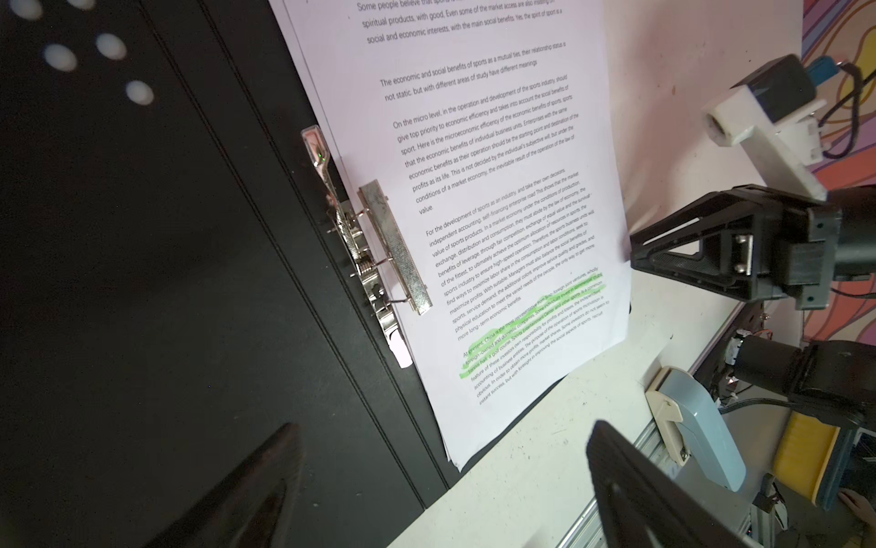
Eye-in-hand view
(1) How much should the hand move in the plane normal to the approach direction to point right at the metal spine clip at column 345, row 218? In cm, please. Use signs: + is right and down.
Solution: -4.7, -3.9
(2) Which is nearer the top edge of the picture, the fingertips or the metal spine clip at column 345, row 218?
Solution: the metal spine clip at column 345, row 218
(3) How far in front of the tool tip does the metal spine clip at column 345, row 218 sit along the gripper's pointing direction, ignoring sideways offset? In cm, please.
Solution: 9.2
